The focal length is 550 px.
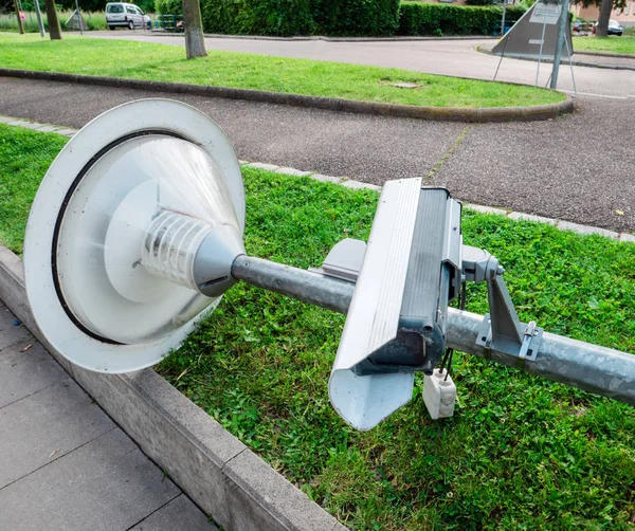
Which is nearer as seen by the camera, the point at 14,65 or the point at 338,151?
the point at 338,151

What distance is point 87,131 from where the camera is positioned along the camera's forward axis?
2.05m

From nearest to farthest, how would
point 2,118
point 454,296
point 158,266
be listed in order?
1. point 454,296
2. point 158,266
3. point 2,118

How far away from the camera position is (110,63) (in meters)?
12.8

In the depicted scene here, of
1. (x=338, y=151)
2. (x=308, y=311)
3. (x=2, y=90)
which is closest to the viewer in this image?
(x=308, y=311)

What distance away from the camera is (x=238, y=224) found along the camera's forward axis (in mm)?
2605

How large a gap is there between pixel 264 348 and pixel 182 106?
127 cm

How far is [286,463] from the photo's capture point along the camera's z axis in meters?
2.24

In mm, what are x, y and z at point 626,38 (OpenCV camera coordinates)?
(15209, -11191, 27047)

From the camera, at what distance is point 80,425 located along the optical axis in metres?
2.93

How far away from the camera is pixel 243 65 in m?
11.6

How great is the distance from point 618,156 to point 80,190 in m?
5.74

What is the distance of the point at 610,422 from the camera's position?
2.28 meters

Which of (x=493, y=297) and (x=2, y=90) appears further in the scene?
(x=2, y=90)

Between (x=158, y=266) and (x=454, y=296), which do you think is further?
(x=158, y=266)

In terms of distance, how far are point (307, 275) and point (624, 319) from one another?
1.99 meters

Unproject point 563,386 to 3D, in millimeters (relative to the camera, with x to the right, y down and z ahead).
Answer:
(1124, 553, 2506)

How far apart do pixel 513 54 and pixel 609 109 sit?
217 centimetres

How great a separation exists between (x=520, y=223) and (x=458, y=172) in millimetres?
1441

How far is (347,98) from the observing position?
805 centimetres

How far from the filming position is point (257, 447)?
231cm

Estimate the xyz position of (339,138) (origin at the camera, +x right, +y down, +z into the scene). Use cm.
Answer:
(26, -155, 665)

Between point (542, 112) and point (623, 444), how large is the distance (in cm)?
627
